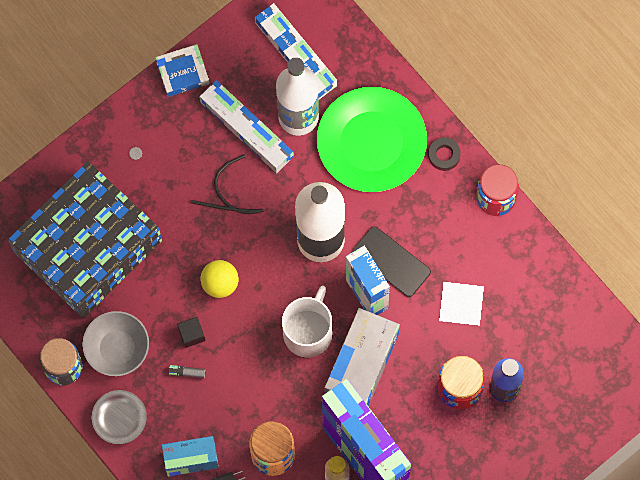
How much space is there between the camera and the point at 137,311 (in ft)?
16.683

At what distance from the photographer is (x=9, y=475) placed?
5.764m

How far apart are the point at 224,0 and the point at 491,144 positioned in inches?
26.34

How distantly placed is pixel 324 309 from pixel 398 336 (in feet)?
0.518

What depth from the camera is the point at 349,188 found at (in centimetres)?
514.3

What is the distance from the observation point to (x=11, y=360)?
5.828 metres

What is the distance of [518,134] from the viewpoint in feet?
19.511

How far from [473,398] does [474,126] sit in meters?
1.127

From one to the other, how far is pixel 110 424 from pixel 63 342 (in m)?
0.181

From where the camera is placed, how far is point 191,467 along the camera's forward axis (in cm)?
495.7

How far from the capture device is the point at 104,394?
504.5cm

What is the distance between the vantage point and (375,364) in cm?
496.4

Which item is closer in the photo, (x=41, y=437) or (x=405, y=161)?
(x=405, y=161)

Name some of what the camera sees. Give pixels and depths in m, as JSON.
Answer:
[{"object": "box", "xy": [190, 456], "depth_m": 4.941}]

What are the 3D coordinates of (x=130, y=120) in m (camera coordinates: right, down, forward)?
(-0.357, -0.225, 5.181)

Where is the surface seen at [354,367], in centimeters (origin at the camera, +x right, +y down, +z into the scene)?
(6.2, 23.0, 496.3)
